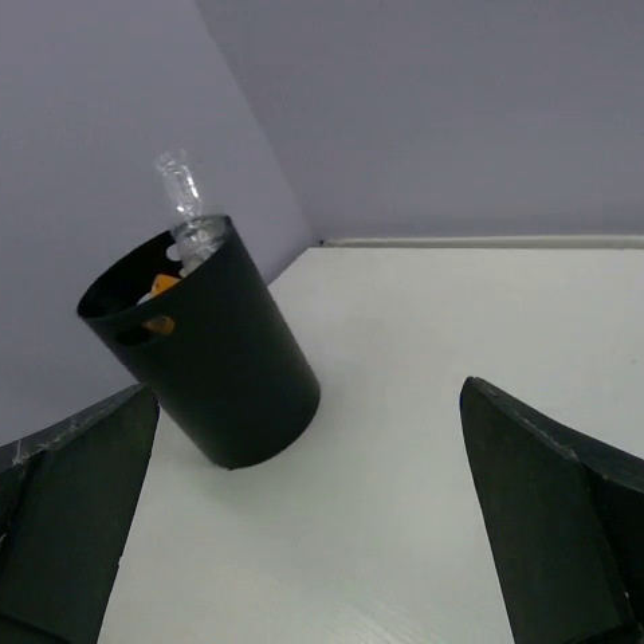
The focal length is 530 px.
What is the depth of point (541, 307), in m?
0.635
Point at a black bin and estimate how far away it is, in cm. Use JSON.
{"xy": [230, 374], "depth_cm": 55.9}
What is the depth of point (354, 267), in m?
0.917
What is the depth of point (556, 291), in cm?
64.9
